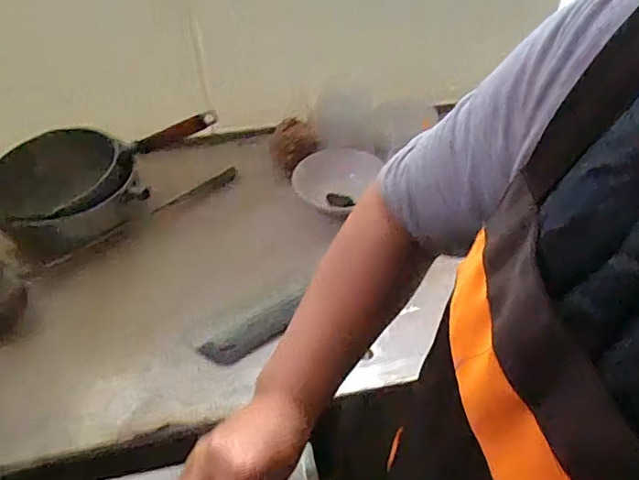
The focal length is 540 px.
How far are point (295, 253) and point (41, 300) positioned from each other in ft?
1.163

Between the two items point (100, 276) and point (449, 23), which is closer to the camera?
point (100, 276)

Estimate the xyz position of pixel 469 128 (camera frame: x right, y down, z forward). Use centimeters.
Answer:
(9.1, -6.7, 32.8)

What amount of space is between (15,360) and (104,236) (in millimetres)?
193

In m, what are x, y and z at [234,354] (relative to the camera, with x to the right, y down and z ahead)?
(-0.102, 0.138, 0.652)

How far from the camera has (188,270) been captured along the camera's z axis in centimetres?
78.9

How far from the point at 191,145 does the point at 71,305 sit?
32.9 centimetres

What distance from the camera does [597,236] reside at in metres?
0.212

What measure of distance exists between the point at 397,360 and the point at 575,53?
0.454 metres

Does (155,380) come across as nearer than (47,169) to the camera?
Yes

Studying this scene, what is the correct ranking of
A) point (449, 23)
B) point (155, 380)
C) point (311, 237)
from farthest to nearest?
point (449, 23) > point (311, 237) > point (155, 380)

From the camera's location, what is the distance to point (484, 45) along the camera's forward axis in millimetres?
1004

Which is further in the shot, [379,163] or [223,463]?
[379,163]

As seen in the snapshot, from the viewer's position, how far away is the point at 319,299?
0.422 m

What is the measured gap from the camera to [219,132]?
0.944 m

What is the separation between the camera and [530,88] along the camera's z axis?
267mm

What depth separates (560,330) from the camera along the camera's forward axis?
216 mm

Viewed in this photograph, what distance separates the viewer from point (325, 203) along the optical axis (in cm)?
82.1

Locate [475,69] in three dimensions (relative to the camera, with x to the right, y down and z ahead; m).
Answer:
(0.293, -0.321, 1.017)

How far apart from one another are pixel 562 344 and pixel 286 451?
217 mm

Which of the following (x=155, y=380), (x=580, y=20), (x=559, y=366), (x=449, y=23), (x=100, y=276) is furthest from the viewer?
(x=449, y=23)

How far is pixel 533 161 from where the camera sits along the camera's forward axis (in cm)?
26.2

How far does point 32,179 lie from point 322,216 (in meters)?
0.462
